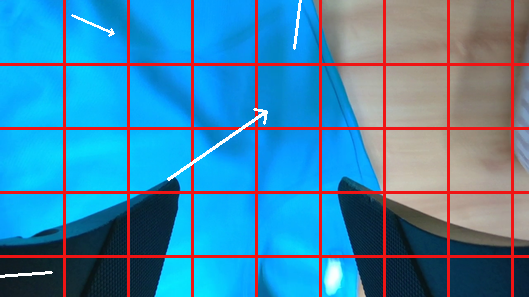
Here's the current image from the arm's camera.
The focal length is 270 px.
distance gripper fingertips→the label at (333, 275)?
About 6.1 inches.

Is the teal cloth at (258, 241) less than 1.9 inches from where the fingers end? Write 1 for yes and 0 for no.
0

